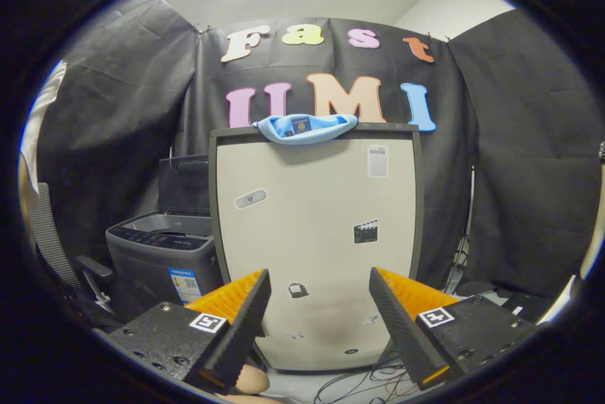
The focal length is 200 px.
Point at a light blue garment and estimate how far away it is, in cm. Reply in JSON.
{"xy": [318, 128], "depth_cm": 31.8}
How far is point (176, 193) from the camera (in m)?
0.736
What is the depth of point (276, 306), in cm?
33.3
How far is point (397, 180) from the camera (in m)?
0.341
